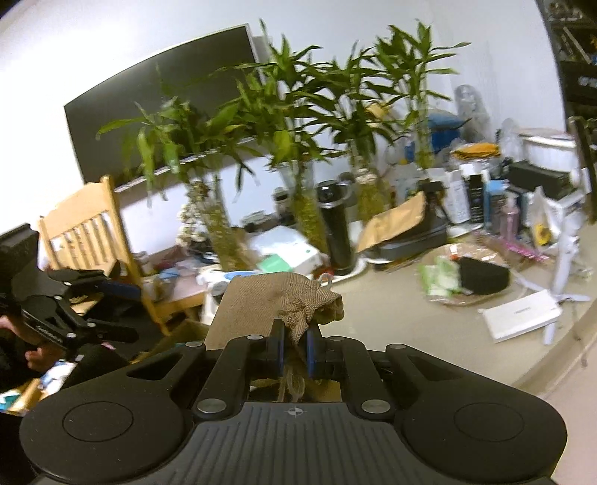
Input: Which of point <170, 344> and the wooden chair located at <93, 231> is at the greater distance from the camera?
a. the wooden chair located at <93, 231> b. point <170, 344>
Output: a
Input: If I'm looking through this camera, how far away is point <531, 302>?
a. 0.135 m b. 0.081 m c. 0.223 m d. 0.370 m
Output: d
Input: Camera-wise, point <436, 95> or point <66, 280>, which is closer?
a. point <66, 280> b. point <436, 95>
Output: a
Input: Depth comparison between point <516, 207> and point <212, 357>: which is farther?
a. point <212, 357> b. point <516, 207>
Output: b
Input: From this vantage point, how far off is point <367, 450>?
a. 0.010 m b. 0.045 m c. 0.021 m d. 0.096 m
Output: b
